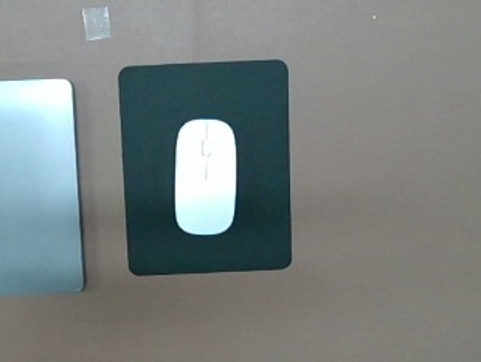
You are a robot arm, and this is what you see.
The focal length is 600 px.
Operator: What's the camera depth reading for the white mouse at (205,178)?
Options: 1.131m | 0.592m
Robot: 0.592m
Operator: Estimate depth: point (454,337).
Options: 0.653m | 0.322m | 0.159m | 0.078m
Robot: 0.653m
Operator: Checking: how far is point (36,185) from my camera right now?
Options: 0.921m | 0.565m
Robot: 0.565m
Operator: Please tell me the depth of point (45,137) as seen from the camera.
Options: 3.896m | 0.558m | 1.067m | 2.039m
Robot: 0.558m
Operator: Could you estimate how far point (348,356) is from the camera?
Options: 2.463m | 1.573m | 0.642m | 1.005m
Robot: 0.642m
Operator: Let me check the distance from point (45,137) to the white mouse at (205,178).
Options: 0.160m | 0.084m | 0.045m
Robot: 0.160m
